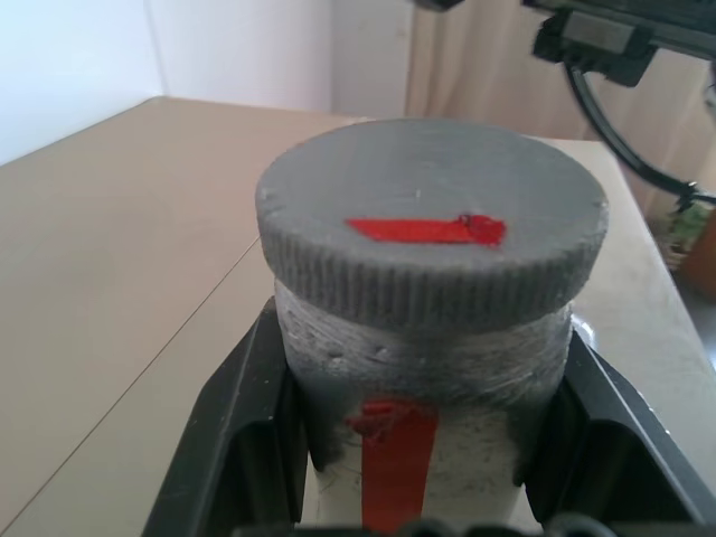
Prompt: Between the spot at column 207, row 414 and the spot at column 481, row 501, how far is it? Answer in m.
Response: Around 0.045 m

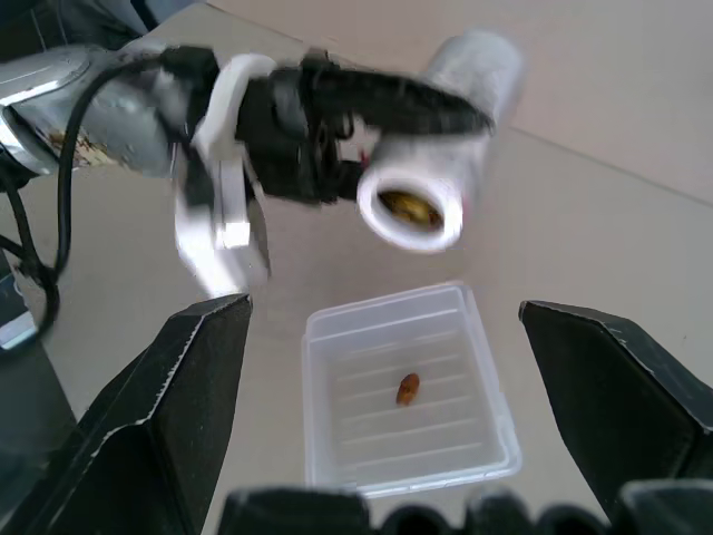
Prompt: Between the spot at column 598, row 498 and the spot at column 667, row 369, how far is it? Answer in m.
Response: Around 0.026 m

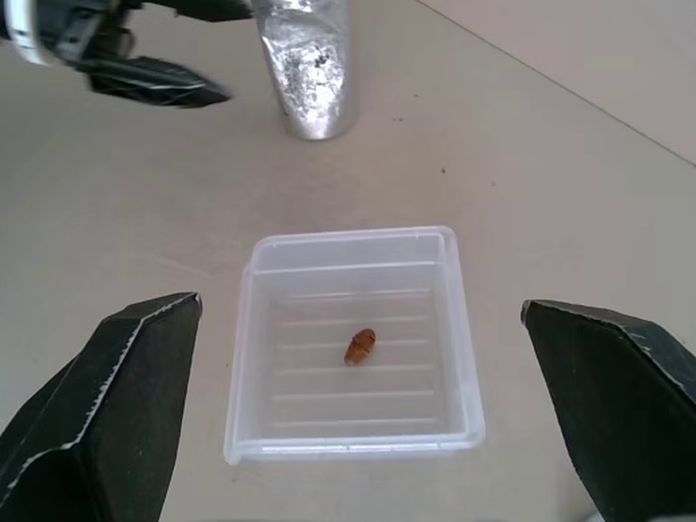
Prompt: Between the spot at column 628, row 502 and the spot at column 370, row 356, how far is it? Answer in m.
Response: Around 0.202 m

